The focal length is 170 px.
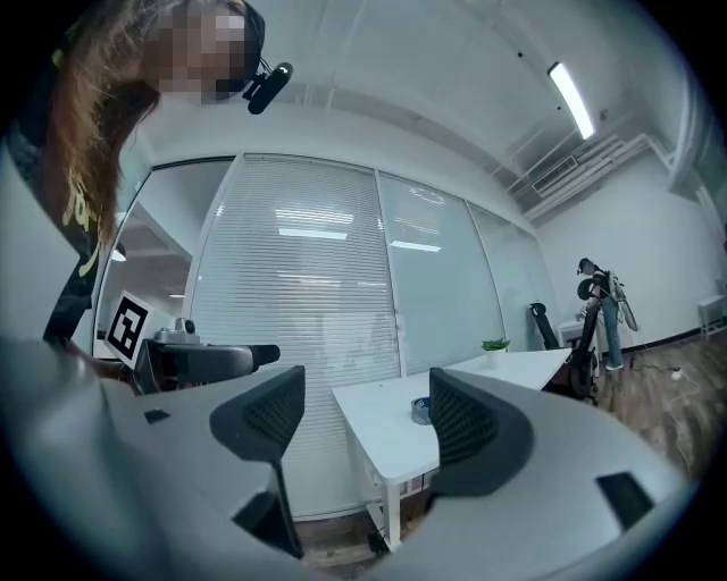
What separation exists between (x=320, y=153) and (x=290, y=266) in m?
1.025

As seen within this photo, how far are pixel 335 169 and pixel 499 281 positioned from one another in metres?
1.788

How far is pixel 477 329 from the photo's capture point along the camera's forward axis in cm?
115.9

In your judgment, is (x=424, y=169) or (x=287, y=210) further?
(x=424, y=169)

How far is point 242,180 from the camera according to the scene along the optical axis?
89.5 cm

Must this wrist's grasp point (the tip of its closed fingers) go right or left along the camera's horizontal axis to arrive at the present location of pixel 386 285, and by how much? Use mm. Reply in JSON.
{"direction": "right", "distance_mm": 137}

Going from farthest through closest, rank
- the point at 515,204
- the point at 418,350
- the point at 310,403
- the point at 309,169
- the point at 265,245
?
the point at 515,204, the point at 309,169, the point at 418,350, the point at 265,245, the point at 310,403

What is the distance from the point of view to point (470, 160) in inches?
82.54

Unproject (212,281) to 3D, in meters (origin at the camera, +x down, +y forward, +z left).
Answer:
(-0.032, 0.696, 0.760)

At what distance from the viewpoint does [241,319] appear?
70.4 centimetres

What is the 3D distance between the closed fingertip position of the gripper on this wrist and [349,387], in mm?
760

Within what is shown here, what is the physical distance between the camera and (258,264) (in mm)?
800

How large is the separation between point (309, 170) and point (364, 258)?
79.4cm

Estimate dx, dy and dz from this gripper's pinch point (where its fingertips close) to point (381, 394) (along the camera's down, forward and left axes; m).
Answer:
(0.377, 0.523, -0.074)

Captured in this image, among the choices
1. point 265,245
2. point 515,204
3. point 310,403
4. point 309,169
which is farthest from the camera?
point 515,204

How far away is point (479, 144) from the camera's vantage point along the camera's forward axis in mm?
1680

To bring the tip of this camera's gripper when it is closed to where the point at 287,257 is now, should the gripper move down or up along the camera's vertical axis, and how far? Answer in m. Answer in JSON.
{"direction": "up", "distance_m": 0.220}

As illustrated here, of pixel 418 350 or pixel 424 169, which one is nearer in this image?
pixel 418 350

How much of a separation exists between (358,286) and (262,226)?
647mm

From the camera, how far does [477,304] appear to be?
123.0 centimetres

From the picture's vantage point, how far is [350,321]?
0.870m

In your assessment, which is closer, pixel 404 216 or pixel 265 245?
pixel 265 245

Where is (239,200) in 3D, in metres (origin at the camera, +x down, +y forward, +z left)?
(-0.546, 0.854, 0.776)

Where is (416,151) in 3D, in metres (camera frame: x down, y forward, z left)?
(-1.573, 1.618, -0.593)

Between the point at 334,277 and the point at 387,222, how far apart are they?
564mm

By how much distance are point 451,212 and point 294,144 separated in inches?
60.15

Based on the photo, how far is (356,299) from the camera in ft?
3.003
